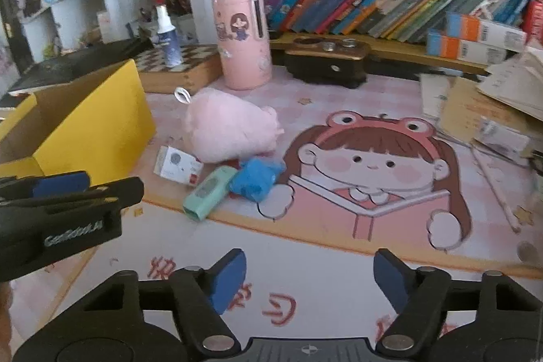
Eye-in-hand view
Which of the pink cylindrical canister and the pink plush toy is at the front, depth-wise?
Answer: The nearer one is the pink plush toy.
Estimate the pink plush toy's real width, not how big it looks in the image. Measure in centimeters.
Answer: Approximately 6.8 cm.
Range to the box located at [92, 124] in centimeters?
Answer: 26.4 cm from the camera.
